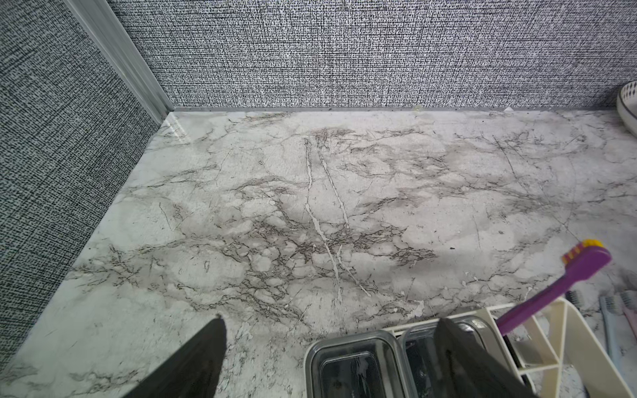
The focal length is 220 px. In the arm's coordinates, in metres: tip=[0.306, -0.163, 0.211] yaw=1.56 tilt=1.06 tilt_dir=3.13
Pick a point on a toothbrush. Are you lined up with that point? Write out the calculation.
Toothbrush: at (587, 257)
Spot straight below the gripper: (325, 349)
Error right in the image ≈ 0.167 m
Error up in the image ≈ 0.040 m
Image right, in the arm's axes = (cos(yaw), sin(yaw)) = (cos(1.56), sin(1.56)) = (0.011, 1.000)
Image up, in the arm's axes = (-sin(yaw), cos(yaw)) = (-1.000, 0.011)
Move = error right * image right + error up * image up = 0.167 * (0.011, 1.000) + 0.040 * (-1.000, 0.011) = (-0.038, 0.167) m
New position = tip + move = (0.306, -0.163) + (-0.038, 0.167) = (0.268, 0.004) m
Distance to move = sqrt((-0.038)^2 + 0.167^2) = 0.171 m
Lined up (within 0.02 m)? 0.171 >= 0.02, so no
